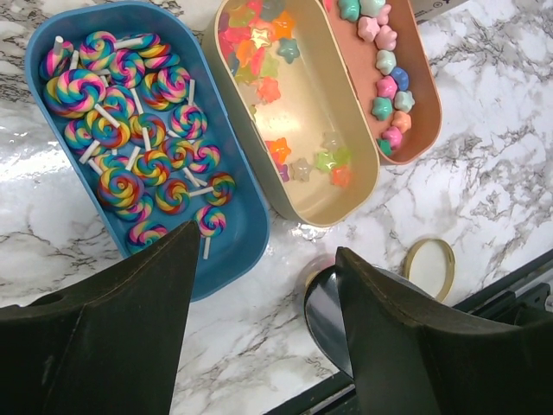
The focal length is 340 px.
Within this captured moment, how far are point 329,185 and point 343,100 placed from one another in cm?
7.9

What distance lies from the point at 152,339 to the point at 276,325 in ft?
0.752

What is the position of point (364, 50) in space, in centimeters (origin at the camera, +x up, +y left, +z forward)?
(16.3, -8.6, 34.0)

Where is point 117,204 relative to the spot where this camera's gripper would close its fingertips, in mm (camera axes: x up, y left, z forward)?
(23, 98, 70)

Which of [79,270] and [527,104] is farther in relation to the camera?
[527,104]

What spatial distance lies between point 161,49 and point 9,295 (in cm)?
18.7

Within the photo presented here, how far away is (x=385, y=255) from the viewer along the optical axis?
37.8cm

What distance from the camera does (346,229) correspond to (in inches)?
13.67

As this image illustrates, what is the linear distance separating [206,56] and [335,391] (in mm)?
342

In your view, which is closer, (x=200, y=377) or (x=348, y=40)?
(x=200, y=377)

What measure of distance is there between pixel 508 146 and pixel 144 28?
500mm

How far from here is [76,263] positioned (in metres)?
0.232

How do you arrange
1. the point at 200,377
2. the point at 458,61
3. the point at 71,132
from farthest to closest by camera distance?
the point at 458,61 → the point at 200,377 → the point at 71,132

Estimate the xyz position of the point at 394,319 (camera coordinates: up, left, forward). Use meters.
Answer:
(-0.024, -0.026, 0.075)

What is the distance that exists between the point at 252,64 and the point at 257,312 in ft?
0.691

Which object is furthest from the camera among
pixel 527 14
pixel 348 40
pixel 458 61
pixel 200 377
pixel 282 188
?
pixel 527 14

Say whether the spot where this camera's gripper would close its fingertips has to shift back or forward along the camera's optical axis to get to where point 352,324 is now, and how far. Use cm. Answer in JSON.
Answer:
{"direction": "back", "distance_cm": 3.4}

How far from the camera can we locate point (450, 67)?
414 millimetres

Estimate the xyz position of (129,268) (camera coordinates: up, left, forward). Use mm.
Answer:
(-17, 44, 98)

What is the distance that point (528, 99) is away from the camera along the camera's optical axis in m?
0.508

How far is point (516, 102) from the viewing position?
0.491 meters

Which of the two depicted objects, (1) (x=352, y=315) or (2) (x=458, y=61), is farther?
(2) (x=458, y=61)

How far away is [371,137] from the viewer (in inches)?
11.79

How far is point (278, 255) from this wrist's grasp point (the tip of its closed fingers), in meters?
0.163

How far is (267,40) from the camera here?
275mm

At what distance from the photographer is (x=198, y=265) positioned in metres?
0.265

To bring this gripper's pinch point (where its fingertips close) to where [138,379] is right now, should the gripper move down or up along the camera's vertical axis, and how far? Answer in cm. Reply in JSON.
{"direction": "down", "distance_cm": 2.6}
